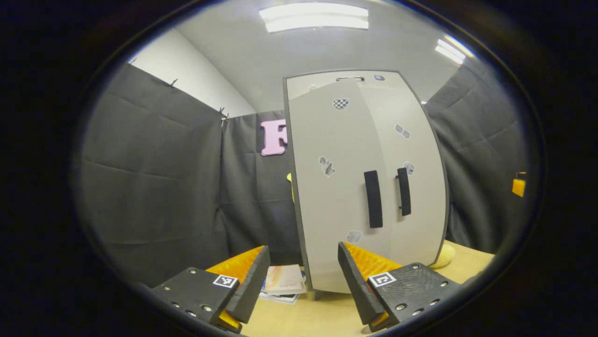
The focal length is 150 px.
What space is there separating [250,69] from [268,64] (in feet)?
0.870

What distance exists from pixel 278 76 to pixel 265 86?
0.278m

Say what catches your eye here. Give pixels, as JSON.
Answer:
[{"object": "dark vertical handle", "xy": [373, 199]}]

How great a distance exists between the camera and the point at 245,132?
0.933 metres

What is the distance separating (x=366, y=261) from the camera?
8.7cm

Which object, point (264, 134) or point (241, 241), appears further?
point (264, 134)

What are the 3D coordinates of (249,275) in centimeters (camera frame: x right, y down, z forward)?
(-3.4, 8.1, 7.3)

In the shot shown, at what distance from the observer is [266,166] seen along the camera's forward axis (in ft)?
2.918

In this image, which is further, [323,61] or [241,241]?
[323,61]

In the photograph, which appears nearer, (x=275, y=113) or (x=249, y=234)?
(x=249, y=234)

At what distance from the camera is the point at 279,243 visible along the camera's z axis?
2.479 feet

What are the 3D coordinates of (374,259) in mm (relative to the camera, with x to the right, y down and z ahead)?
(59, 78, 86)

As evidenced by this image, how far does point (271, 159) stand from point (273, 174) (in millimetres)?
109

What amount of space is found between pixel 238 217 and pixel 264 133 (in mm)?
633

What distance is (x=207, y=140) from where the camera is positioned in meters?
0.878

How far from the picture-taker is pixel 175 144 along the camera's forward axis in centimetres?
61.5

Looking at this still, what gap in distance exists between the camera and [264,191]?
0.849m

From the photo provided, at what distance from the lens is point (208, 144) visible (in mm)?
885
